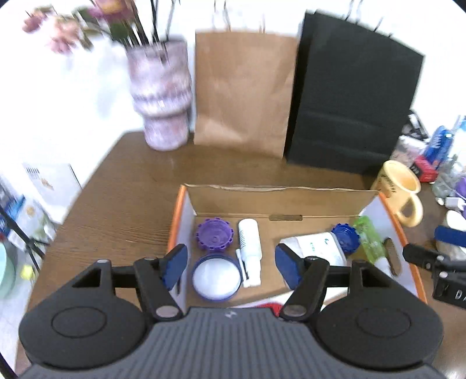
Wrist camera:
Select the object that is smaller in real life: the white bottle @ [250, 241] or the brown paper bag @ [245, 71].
The white bottle
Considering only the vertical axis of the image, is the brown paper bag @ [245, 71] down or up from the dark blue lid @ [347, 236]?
Up
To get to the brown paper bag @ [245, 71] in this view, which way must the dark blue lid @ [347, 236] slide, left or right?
Left
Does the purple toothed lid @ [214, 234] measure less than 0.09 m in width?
Yes
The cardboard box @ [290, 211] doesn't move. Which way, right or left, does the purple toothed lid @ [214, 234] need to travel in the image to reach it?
Right
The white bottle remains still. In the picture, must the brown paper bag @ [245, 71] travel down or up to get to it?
Down
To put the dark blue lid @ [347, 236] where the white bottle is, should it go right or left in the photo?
Left
